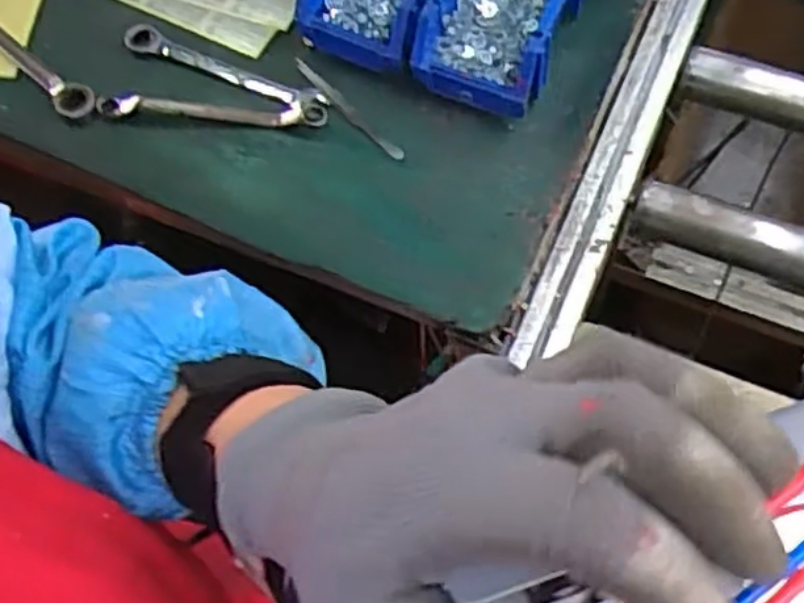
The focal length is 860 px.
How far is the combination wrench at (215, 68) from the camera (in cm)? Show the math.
Opposite edges: (125, 34), (328, 103)
Actual size across the view ≈ 18.1 cm
Apparent size = √((328 - 125)² + (103 - 34)²) = 214 px
Depth = focal length × actual size / apparent size = 860 × 18.1 / 214 = 72.7 cm
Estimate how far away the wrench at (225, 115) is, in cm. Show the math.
Opposite edges: (98, 112), (328, 112)
Actual size across the view ≈ 18.9 cm
Apparent size = 328 - 98 = 230 px
Depth = focal length × actual size / apparent size = 860 × 18.9 / 230 = 70.7 cm
